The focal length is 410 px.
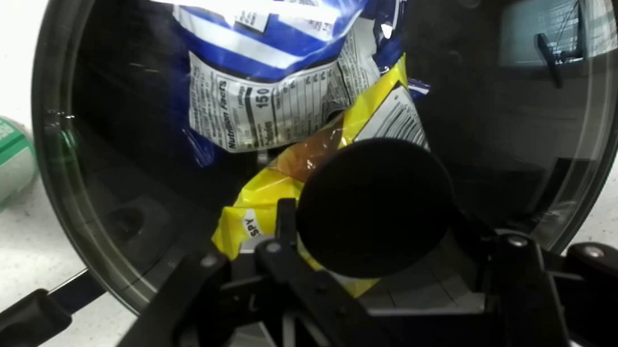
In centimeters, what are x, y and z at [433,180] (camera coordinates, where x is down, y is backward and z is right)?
(0.3, -14.9, 4.5)

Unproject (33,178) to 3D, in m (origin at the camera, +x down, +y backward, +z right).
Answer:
(0.003, -0.249, -0.171)

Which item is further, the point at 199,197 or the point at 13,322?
the point at 199,197

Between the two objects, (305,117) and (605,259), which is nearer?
(605,259)

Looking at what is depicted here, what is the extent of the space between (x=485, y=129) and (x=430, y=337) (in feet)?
0.690

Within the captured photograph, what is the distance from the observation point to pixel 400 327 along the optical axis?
0.089 meters

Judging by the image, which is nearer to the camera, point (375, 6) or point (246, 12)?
point (246, 12)

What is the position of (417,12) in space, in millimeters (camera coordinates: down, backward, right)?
(-94, -242, 63)

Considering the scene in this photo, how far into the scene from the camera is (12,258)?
270mm

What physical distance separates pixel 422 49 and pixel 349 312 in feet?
0.670

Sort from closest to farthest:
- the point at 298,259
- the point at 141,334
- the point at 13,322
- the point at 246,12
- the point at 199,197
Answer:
the point at 141,334 → the point at 298,259 → the point at 246,12 → the point at 13,322 → the point at 199,197

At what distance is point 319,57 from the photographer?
0.621 ft

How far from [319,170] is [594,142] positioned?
0.175 m

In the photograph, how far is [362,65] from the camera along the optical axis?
0.698 ft

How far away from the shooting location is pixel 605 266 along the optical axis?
0.363ft

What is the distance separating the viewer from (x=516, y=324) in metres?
0.082

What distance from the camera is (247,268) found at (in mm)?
117

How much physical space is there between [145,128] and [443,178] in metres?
0.168

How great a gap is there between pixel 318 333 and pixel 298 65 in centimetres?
13.3

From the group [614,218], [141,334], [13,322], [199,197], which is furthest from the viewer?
[614,218]

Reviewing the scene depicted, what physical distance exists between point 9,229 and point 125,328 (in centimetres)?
10.6

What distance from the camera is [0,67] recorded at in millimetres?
223

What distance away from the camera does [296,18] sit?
7.24 inches
